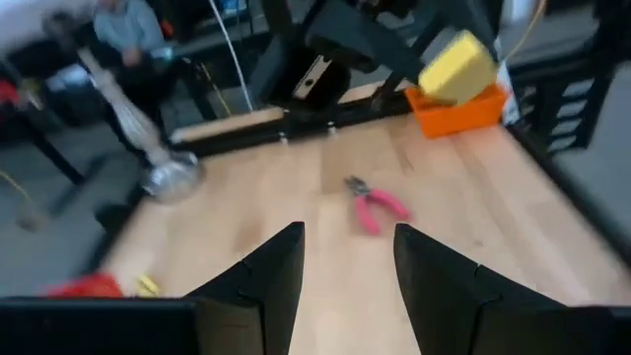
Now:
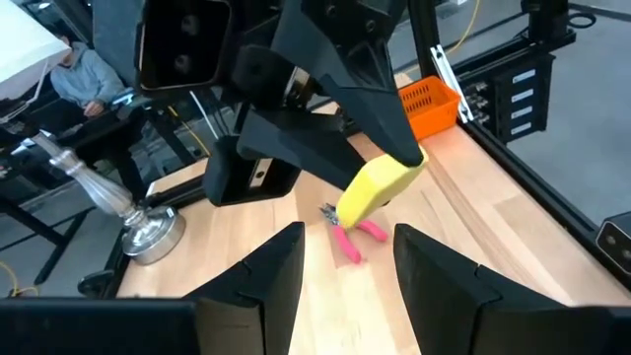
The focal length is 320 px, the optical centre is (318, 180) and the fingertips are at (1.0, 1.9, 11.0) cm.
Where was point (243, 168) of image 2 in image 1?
[301, 65]
